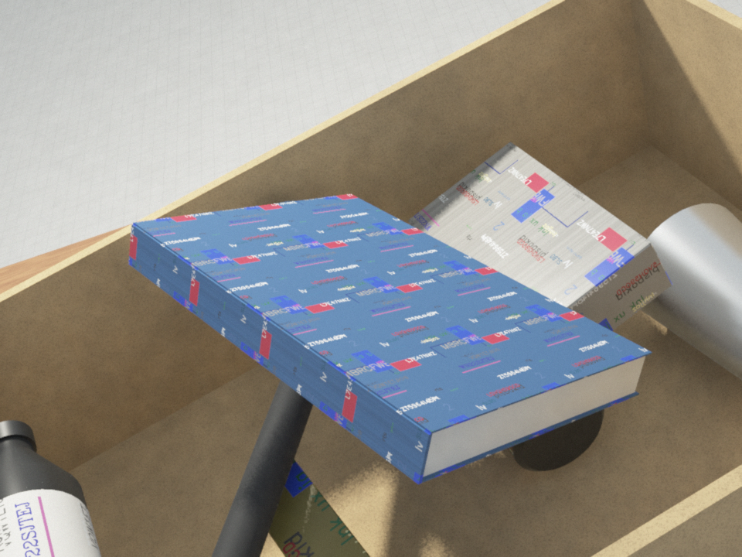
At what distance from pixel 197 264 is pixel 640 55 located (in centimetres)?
42.6

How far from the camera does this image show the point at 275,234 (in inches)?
23.55

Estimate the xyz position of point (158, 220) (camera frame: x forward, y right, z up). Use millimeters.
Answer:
(589, -124, 34)

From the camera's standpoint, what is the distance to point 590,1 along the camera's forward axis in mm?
747

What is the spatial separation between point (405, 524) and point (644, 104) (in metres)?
0.397

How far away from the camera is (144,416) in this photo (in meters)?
0.790

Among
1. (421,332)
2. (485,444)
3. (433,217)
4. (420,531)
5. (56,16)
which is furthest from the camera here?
(56,16)

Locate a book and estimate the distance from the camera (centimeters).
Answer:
(389, 327), 50.8 centimeters

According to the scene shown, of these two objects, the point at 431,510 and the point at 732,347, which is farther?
the point at 431,510

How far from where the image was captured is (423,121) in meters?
0.744

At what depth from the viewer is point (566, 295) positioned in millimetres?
592

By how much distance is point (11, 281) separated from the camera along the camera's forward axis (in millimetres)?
1003

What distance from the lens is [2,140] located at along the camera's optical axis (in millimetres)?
3168

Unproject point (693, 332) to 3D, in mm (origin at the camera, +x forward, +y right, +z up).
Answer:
(640, 204, -34)

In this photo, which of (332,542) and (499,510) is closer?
(332,542)

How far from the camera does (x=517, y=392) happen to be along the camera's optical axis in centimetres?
46.7

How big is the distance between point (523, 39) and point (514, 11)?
214.4 centimetres

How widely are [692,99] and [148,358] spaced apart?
44.9 centimetres
